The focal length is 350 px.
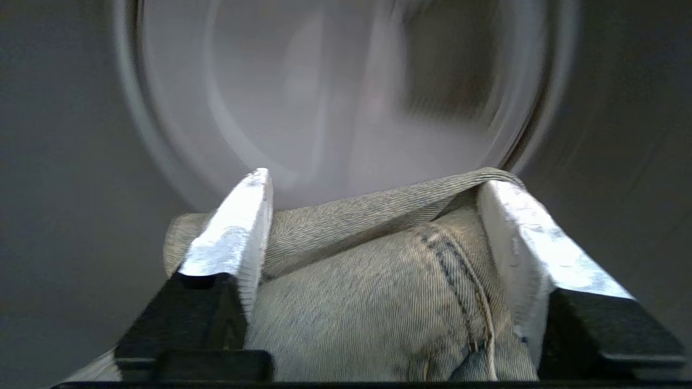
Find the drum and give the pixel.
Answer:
(334,108)

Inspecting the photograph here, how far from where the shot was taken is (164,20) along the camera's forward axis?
0.451 m

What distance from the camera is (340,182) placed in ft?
2.022
